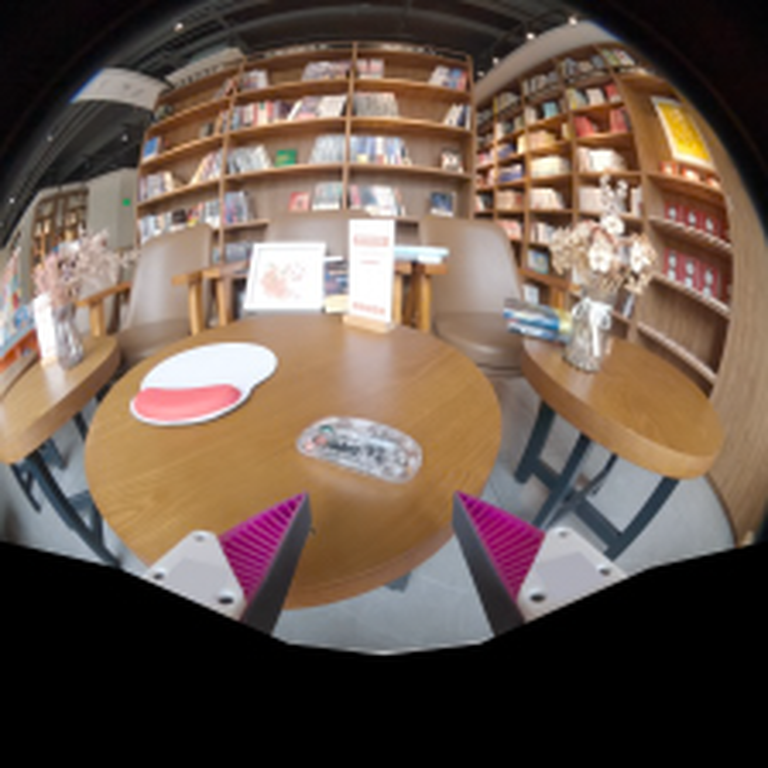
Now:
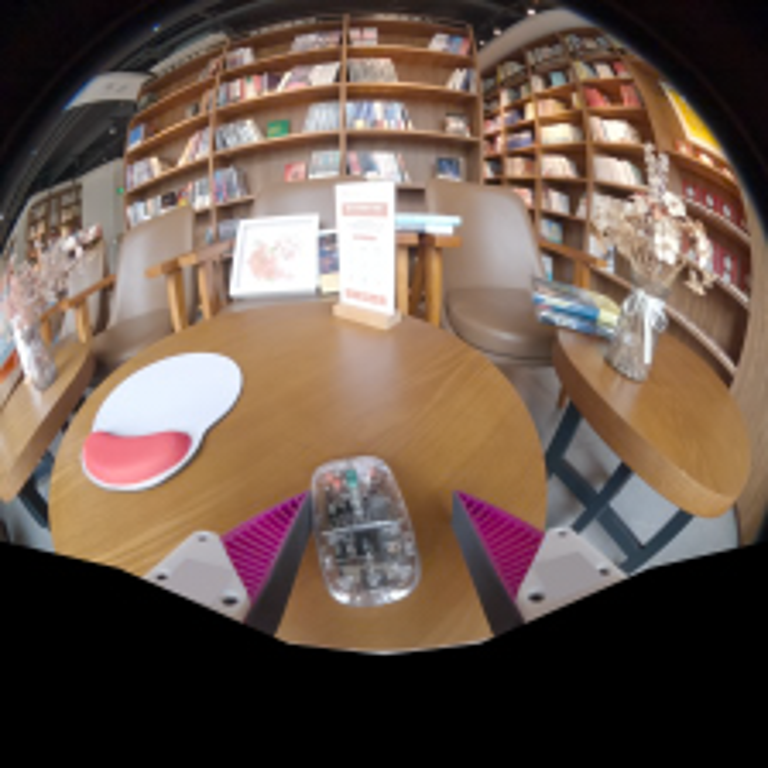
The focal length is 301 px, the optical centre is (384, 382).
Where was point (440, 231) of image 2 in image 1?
[430, 260]
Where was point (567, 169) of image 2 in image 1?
[554, 201]
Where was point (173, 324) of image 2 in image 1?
[191, 329]
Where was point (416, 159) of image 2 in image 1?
[412, 194]
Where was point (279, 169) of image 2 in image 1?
[285, 197]
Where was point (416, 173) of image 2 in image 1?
[412, 207]
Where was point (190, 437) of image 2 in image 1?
[239, 389]
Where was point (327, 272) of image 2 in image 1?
[331, 294]
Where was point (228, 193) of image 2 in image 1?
[236, 216]
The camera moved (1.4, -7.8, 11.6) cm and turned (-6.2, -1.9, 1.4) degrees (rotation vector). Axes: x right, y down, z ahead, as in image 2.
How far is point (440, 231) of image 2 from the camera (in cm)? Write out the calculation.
In image 1: (430, 260)
Lens distortion: too large to triangulate
Estimated depth: about 68.4 cm
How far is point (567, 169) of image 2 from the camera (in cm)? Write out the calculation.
In image 1: (554, 201)
Lens distortion: too large to triangulate
Estimated depth: about 171.6 cm
